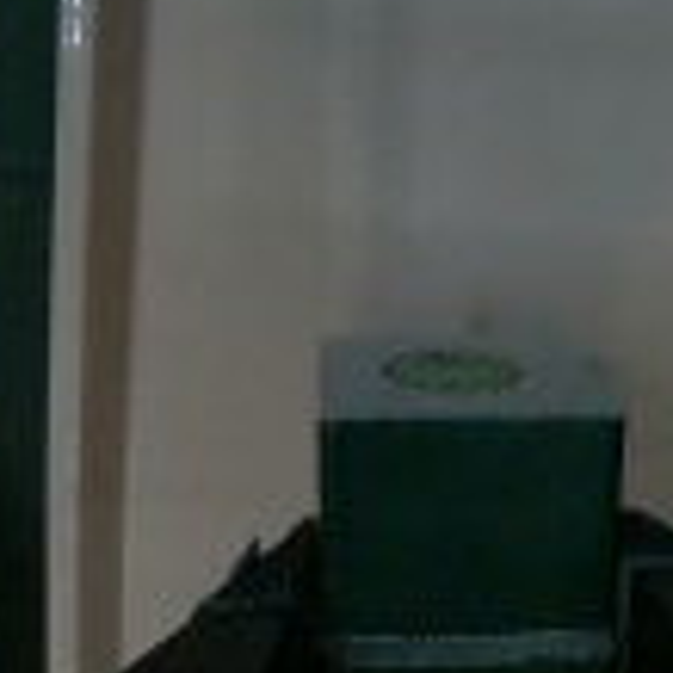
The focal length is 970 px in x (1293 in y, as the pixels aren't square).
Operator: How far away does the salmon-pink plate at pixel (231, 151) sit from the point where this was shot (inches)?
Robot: 6.8 inches.
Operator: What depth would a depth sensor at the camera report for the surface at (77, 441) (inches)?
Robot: 7.1 inches.
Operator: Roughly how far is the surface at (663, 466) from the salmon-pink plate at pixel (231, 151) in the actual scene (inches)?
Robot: 3.4 inches.
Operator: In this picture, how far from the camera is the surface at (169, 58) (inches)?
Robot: 6.8 inches.
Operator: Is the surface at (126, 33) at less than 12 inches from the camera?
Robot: Yes.
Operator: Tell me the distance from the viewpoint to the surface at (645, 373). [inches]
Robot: 6.6 inches.
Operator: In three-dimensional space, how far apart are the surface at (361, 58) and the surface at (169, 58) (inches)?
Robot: 1.3 inches.
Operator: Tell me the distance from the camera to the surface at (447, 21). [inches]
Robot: 6.4 inches.
